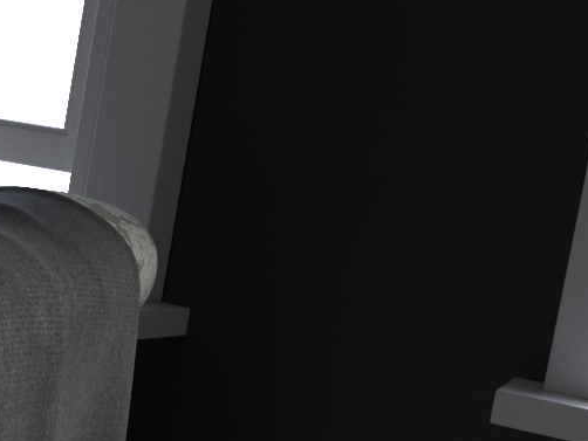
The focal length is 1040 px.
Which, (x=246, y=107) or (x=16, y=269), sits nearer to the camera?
(x=16, y=269)

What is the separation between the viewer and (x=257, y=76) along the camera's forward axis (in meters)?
2.47

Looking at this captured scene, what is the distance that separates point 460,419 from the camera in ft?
7.44

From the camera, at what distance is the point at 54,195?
1.49m

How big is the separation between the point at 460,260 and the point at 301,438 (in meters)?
0.55

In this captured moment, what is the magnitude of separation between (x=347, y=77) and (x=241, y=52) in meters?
0.27

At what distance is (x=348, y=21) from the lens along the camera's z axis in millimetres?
2408

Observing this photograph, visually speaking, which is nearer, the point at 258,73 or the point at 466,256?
the point at 466,256

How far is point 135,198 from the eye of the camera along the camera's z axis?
2398mm

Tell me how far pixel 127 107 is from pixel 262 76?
32cm

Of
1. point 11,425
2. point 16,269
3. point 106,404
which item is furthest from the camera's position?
point 106,404

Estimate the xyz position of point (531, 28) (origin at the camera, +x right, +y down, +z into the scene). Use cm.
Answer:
(51, -41, 228)

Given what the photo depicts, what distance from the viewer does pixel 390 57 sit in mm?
2370

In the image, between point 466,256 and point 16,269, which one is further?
point 466,256

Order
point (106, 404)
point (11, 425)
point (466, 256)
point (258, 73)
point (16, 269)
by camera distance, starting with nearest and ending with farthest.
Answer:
point (11, 425) → point (16, 269) → point (106, 404) → point (466, 256) → point (258, 73)

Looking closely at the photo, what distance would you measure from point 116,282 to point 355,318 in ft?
3.39

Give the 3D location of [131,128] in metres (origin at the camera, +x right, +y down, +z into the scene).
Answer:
(-0.37, -0.21, 2.41)

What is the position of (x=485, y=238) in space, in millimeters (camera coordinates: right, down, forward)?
(420, 39, 2275)

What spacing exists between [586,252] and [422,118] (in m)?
0.49

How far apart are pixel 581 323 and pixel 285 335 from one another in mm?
692

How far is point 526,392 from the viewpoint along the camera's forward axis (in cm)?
199

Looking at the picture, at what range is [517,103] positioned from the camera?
89.5 inches

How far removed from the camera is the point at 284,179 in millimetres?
2434
